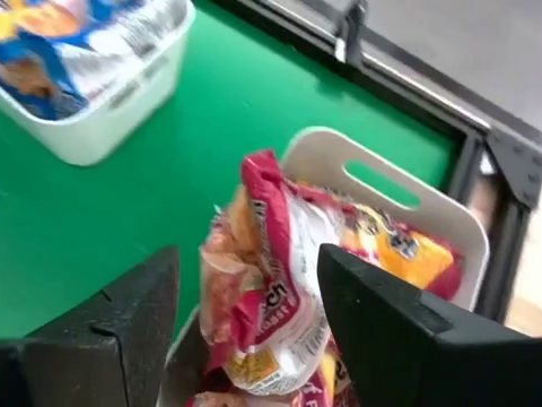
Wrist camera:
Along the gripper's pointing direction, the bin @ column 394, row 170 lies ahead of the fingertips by 13.2 centimeters.
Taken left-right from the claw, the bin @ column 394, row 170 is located 10.1 centimeters to the right.
